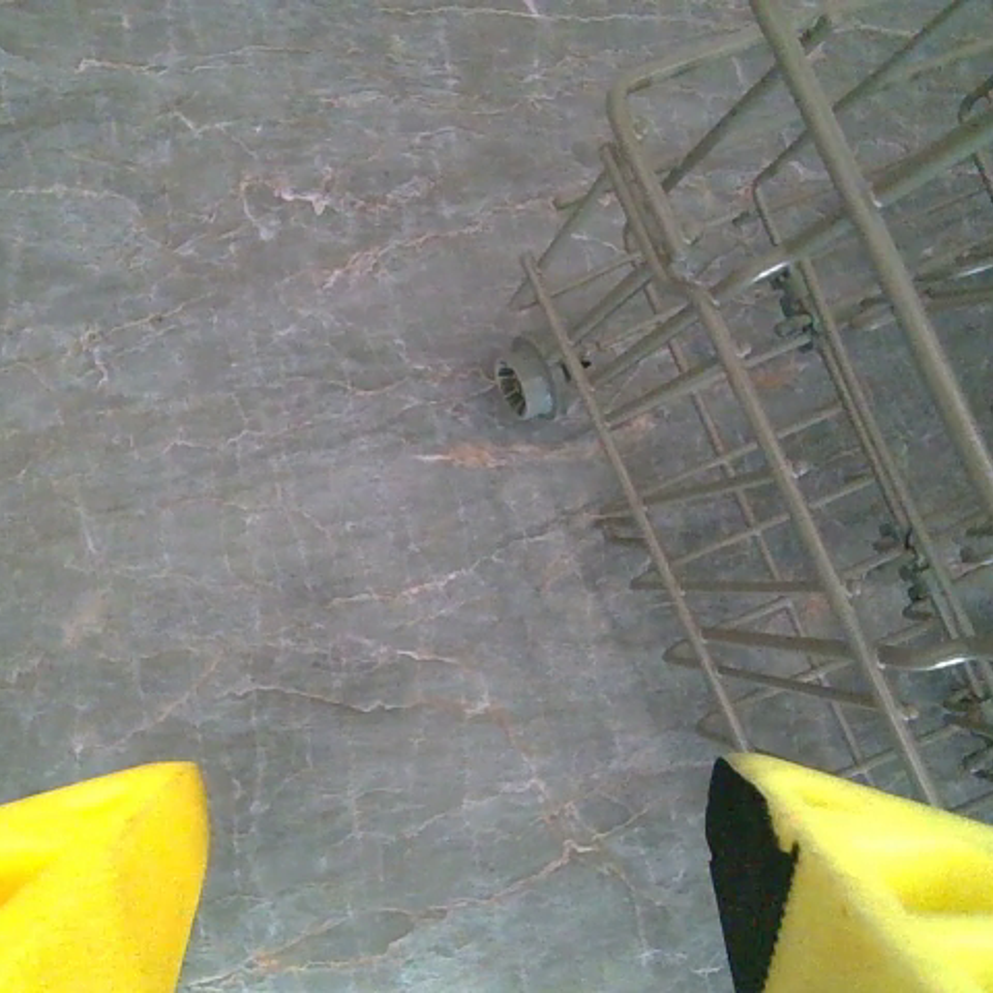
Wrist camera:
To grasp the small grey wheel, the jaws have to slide right.
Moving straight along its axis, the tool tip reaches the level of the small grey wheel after 22.6cm.
